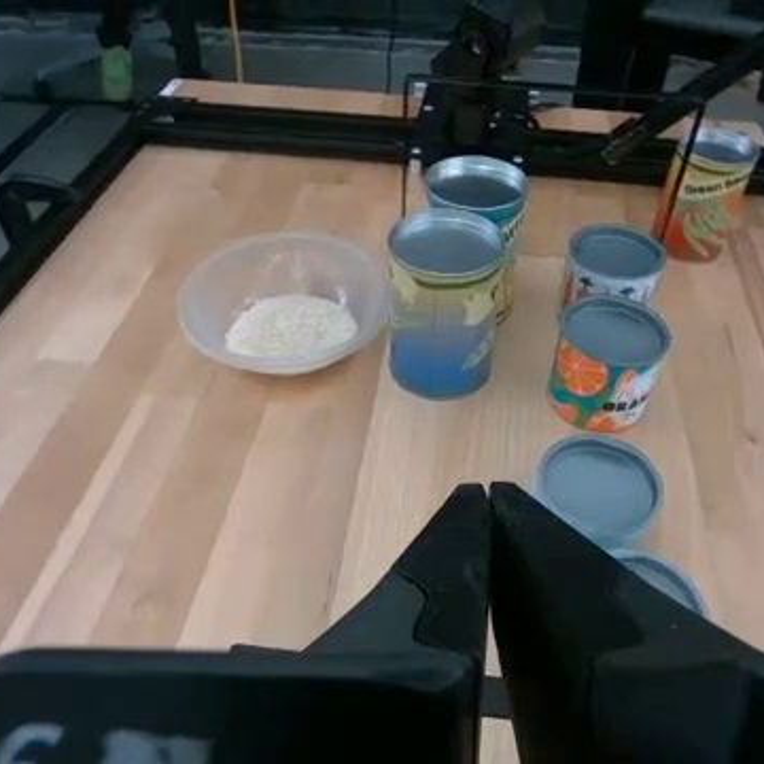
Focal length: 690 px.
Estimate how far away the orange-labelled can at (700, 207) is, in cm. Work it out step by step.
Physical size ≈ 11.3 cm
Edges: (686, 259), (723, 130)
Apparent size = sqrt((723 - 686)^2 + (259 - 130)^2) = 134 px
Distance from the camera = focal length * physical size / apparent size = 690 * 11.3 / 134 = 58.2 cm
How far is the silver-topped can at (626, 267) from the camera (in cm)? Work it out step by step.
Physical size ≈ 6.3 cm
Edges: (565, 267), (663, 267)
Apparent size = 663 - 565 = 98 px
Distance from the camera = focal length * physical size / apparent size = 690 * 6.3 / 98 = 44.4 cm
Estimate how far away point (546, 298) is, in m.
0.517
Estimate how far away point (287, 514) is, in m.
0.431
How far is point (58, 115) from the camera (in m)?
2.681
